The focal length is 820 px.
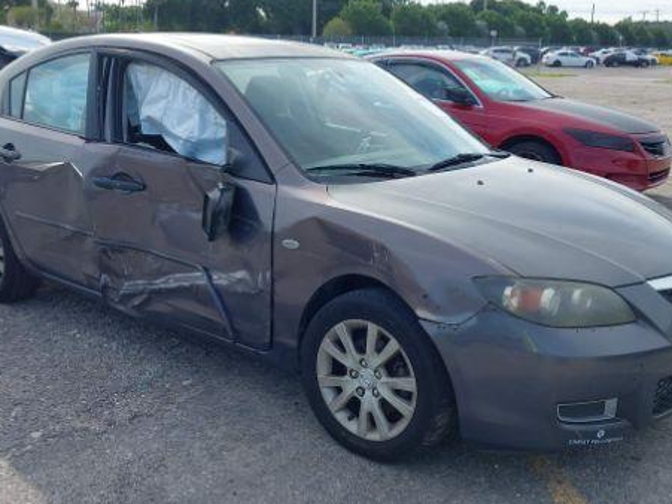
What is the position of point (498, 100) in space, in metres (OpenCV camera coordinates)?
(1.70, -1.59, 8.58)

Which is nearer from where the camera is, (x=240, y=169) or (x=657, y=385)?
(x=657, y=385)

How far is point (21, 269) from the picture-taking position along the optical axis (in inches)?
200

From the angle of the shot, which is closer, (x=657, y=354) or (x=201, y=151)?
(x=657, y=354)

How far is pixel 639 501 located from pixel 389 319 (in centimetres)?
122

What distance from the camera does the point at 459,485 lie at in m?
3.28

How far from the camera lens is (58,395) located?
4018 millimetres

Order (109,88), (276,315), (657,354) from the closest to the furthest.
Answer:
1. (657,354)
2. (276,315)
3. (109,88)

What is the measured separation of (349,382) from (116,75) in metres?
2.12

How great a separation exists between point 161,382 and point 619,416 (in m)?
2.26

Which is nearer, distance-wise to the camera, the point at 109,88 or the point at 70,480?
the point at 70,480

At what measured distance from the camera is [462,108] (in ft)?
28.5

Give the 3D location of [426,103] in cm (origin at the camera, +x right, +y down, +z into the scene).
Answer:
(53, -86, 473)

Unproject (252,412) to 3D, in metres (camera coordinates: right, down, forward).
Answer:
(-0.40, 0.76, 3.88)

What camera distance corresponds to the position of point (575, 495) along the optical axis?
3225mm

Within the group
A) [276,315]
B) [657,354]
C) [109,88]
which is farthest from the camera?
[109,88]

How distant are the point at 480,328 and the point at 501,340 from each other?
0.09m

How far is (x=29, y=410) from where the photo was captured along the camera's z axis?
12.7ft

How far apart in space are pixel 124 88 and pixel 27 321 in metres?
1.64

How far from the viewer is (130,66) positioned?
4.30m

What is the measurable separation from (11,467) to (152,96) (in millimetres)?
1912

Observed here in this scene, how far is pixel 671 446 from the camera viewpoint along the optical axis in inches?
141

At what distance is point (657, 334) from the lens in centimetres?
309
